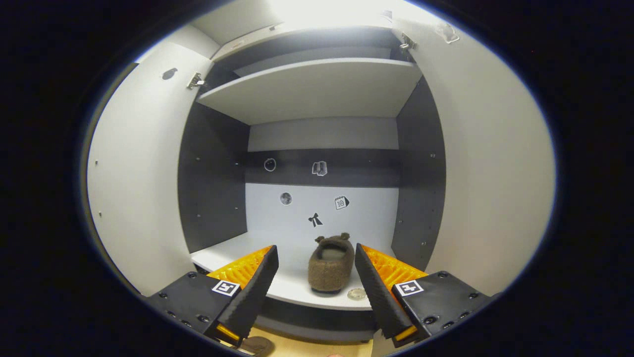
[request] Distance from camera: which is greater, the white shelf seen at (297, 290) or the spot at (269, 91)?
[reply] spot at (269, 91)
